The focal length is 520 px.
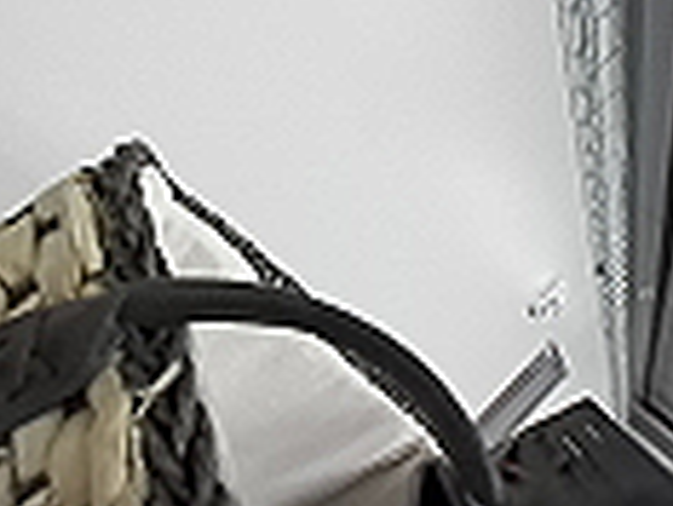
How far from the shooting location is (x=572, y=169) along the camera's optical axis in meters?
1.06

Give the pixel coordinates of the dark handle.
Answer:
(307, 324)

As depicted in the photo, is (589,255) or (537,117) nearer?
(537,117)

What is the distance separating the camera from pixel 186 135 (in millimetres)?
542

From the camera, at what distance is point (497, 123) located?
32.61 inches

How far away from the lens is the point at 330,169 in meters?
0.68

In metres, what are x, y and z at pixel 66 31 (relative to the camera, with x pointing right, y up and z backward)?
(-0.222, 0.182, -0.437)

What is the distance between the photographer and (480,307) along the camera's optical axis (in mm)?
1153

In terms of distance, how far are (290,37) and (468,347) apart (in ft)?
3.00

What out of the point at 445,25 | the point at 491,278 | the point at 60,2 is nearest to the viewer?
the point at 60,2

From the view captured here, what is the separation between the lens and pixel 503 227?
101.8 centimetres

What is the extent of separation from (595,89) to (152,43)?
739 millimetres

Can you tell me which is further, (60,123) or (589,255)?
(589,255)

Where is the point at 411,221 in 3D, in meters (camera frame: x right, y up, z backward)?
(0.123, 0.051, -0.837)

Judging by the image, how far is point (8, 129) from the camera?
45.1 centimetres

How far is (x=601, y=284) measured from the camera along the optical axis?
150.2 cm

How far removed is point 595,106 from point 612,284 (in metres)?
0.74

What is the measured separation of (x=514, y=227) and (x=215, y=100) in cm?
71.2
